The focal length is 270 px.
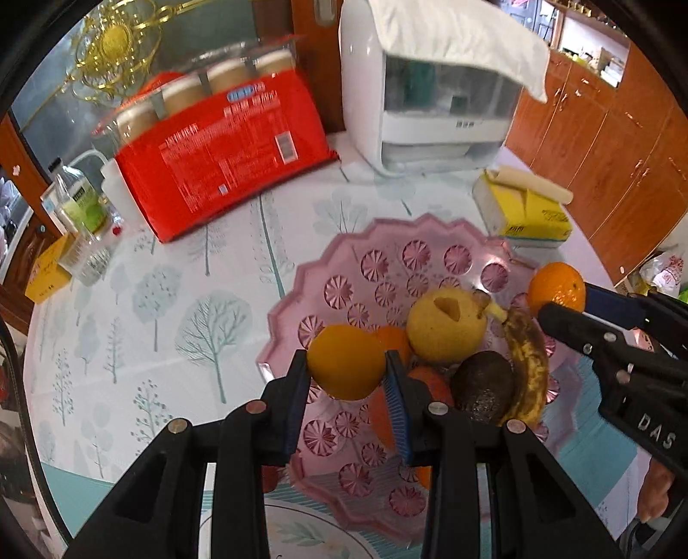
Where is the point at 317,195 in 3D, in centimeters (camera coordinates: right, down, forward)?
(-3.5, -13.4, 35.1)

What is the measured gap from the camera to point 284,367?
18.3 cm

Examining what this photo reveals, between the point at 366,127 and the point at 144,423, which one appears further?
the point at 366,127

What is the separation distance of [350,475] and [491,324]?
7.04 inches

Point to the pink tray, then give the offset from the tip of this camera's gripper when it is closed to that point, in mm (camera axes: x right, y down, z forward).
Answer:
(300,275), offset (-33, -48, 79)

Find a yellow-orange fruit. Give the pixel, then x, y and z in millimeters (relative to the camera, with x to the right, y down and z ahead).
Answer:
(346, 362), at (2, 28, 102)

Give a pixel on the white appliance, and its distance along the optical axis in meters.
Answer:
[430, 120], 0.264 meters

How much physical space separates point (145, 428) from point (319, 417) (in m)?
0.21

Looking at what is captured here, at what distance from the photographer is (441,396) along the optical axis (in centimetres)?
16.5

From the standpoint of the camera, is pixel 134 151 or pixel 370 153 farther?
pixel 370 153

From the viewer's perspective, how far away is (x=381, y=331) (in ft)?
0.70

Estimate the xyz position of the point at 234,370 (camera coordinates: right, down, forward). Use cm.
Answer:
(-10.7, 7.9, 24.1)

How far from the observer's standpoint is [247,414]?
7.1cm

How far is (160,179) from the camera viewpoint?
250 mm

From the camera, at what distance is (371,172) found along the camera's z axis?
374mm

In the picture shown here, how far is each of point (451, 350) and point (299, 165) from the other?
307mm

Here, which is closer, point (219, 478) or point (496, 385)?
point (219, 478)

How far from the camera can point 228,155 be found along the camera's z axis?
28.0 centimetres

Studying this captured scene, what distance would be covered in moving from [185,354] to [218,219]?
195 mm

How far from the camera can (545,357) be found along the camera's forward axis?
174mm
